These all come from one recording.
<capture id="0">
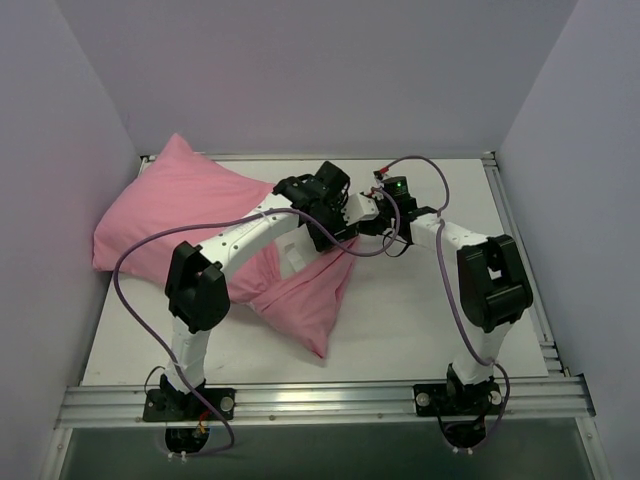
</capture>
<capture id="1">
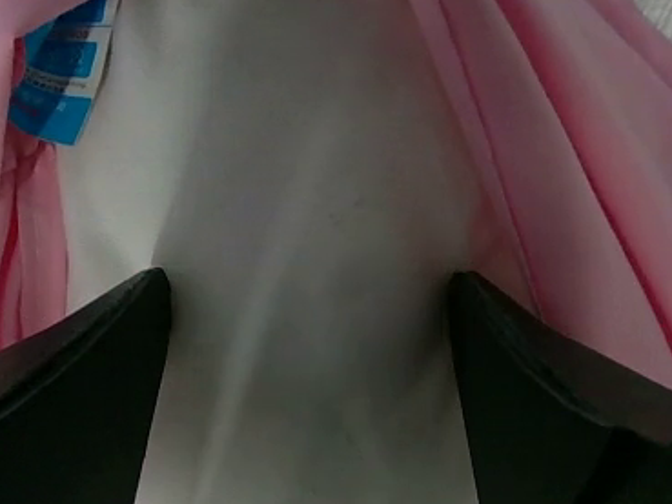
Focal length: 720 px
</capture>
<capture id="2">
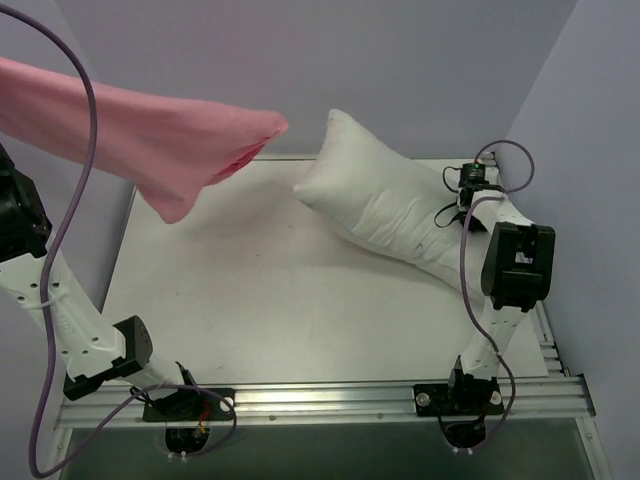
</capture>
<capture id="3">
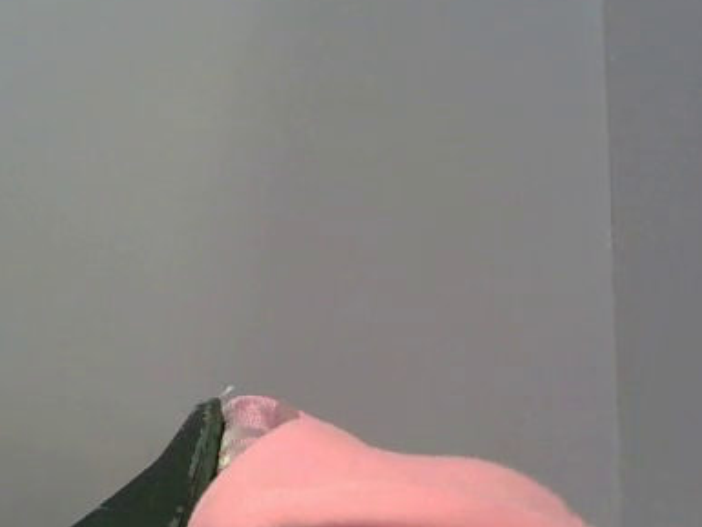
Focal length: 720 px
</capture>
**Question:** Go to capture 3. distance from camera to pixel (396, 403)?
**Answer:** Roughly 58.8 cm from the viewpoint.

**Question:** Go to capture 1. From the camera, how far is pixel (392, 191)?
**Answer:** 16.6 cm from the camera.

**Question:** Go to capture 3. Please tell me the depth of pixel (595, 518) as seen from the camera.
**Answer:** Maybe 71.3 cm.

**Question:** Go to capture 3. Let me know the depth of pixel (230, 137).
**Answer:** 53.2 cm.

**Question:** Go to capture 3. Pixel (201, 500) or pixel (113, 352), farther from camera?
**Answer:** Probably pixel (113, 352).

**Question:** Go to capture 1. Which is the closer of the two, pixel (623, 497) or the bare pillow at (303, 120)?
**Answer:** Pixel (623, 497), I think.

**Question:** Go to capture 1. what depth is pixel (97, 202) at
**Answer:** 16.9 cm, roughly.

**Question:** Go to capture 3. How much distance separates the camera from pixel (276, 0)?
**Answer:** Looks like 54.2 cm.

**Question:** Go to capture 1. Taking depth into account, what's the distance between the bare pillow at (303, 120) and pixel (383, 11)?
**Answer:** Around 3.3 cm, point to point.

